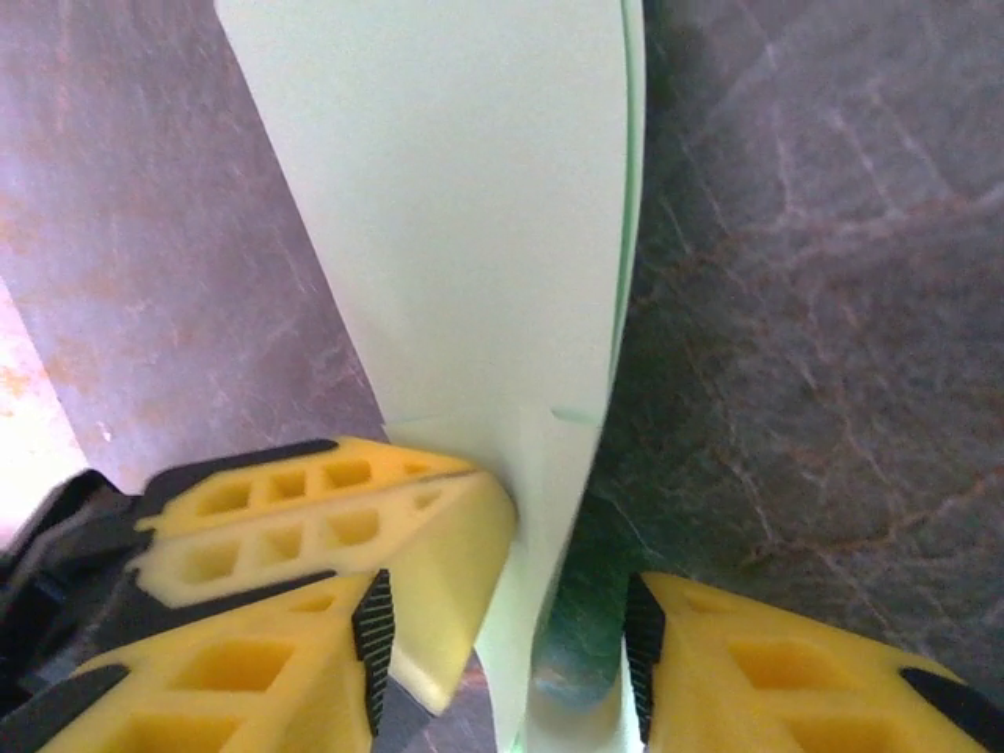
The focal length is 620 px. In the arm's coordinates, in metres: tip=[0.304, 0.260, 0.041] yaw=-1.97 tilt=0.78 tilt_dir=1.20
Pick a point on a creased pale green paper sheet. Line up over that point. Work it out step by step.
Creased pale green paper sheet: at (455, 137)
Going straight down, the gripper lands at: (604, 528)
Error right in the picture ~ -0.033 m
Error up in the picture ~ 0.063 m
Picture right, in the arm's axes = (cos(yaw), sin(yaw)) = (cos(-1.97), sin(-1.97)) = (-0.389, -0.921)
Picture up, in the arm's axes = (-sin(yaw), cos(yaw)) = (0.921, -0.389)
Move = error right * picture right + error up * picture up = -0.033 * (-0.389, -0.921) + 0.063 * (0.921, -0.389) = (0.071, 0.006) m
Goal = tip + move = (0.304, 0.260) + (0.071, 0.006) = (0.375, 0.266) m
Length of the move = sqrt(0.071**2 + 0.006**2) = 0.071 m
Lined up already (within 0.02 m)? 0.071 >= 0.02, so no
